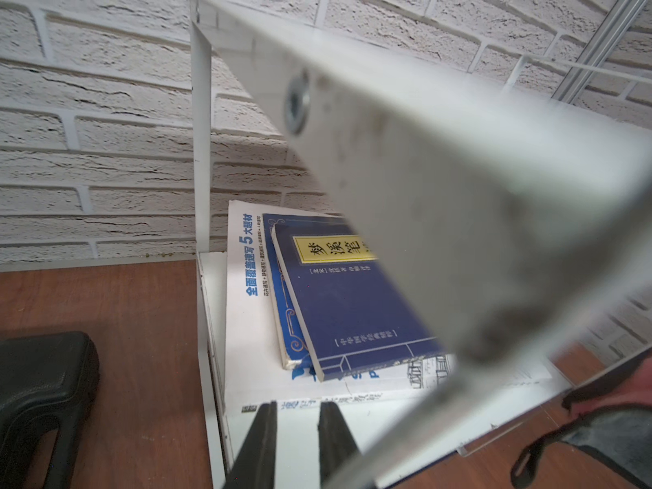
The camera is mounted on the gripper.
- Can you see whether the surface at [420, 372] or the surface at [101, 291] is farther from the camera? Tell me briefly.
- The surface at [101, 291], it's more distant.
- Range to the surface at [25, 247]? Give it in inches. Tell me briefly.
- Depth: 14 inches.
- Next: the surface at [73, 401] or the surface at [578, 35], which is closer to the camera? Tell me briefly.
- The surface at [73, 401] is closest.
